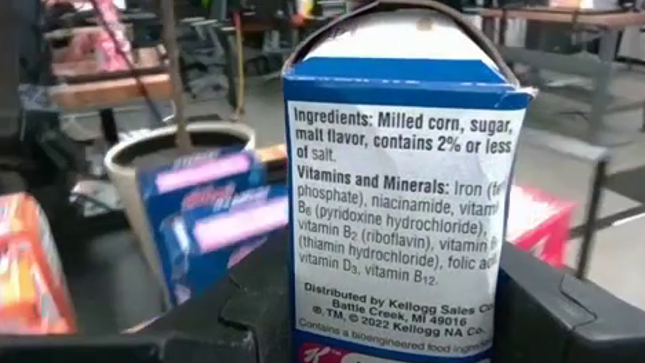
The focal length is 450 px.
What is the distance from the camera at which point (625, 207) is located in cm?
206.3

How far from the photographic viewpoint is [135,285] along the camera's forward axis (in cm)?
46.7

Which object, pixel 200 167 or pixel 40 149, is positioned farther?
pixel 40 149

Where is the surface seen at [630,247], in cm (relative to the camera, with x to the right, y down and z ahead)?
(128.5, 27.6, 179.3)

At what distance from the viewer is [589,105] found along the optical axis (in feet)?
9.582

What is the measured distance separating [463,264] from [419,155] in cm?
1.9

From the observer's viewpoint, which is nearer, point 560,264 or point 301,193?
point 301,193

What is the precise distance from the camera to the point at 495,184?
6.7 cm

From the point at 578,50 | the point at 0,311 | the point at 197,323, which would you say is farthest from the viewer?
the point at 578,50

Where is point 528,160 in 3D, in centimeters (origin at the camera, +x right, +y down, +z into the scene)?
(126.1, -12.7, 266.5)

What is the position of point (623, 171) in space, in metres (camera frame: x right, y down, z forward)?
(1.679, -0.053, 2.388)

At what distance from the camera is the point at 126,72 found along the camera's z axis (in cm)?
161.1

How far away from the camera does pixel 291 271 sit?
8.0 centimetres

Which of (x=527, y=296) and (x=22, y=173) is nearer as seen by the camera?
(x=527, y=296)

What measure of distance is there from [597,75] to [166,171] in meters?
3.154

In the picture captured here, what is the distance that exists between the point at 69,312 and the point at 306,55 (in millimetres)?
263

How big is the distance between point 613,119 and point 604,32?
79.3 centimetres

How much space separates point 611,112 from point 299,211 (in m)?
3.370

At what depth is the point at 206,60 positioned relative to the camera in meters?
4.325

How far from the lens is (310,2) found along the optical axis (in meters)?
4.010

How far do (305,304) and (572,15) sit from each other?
305.0 centimetres

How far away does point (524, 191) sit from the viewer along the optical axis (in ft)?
0.731

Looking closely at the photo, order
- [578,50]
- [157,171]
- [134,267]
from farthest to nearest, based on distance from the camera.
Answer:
[578,50], [134,267], [157,171]
